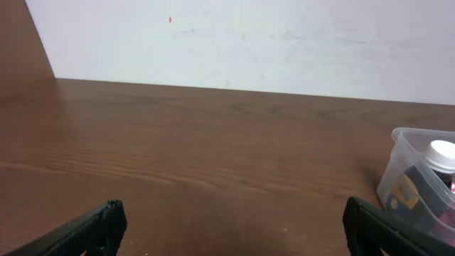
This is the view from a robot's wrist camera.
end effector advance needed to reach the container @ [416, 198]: 114mm
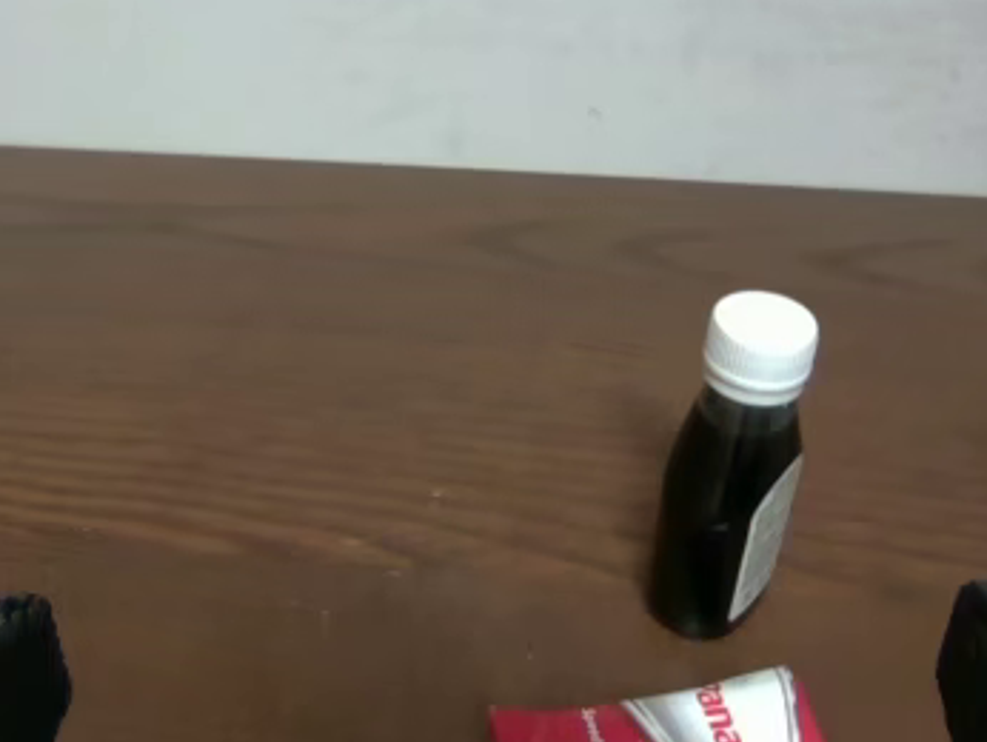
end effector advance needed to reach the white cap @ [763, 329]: 157mm
